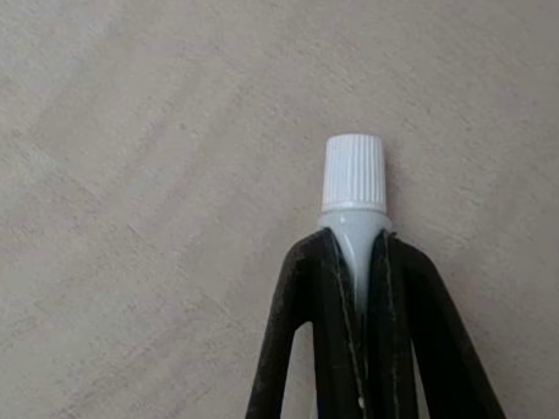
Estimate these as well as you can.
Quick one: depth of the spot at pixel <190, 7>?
13.0 cm
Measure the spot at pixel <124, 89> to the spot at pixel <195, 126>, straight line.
1.3 cm
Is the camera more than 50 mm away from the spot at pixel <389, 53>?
yes
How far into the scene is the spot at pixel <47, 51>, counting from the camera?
13.1 cm
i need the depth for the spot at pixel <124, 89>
12.9 cm
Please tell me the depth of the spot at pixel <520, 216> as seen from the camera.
12.0 cm
